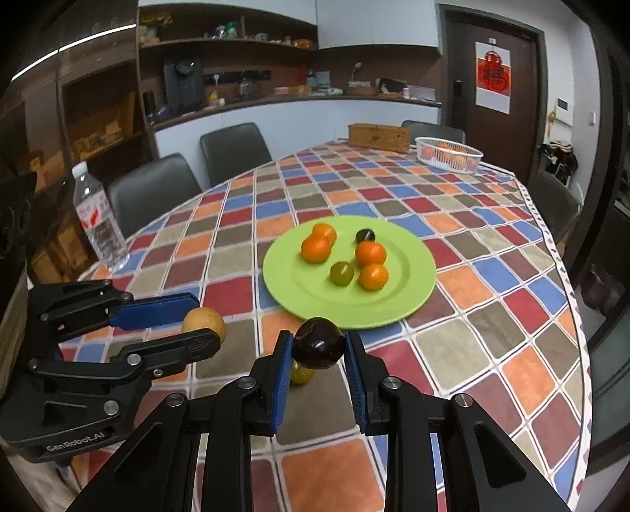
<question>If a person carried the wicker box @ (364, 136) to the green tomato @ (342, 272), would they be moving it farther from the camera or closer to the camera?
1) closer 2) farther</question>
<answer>1)</answer>
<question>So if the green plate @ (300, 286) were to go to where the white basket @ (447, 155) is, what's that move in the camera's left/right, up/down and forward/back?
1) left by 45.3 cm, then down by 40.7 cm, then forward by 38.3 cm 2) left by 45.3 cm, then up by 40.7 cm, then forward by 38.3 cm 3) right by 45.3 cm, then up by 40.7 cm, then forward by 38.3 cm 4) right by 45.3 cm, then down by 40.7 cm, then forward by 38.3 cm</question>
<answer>3)</answer>
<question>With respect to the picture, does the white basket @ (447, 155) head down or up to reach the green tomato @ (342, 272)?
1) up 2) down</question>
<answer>2)</answer>
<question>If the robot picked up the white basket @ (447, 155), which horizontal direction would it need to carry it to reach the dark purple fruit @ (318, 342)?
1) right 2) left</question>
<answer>2)</answer>
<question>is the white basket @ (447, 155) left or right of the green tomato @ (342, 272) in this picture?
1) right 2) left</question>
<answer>1)</answer>
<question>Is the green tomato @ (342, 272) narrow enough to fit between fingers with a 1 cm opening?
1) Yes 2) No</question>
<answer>2)</answer>
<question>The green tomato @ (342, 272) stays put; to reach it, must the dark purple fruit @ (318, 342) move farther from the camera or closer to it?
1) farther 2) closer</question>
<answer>1)</answer>
